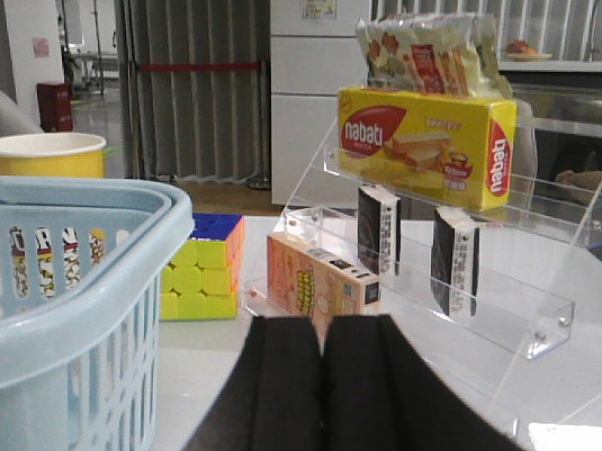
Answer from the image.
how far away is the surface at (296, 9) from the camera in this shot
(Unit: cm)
314.2 cm

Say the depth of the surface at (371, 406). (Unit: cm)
8.7 cm

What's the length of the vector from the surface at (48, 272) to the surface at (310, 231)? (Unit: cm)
26.7 cm

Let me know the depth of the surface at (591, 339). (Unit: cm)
55.4 cm

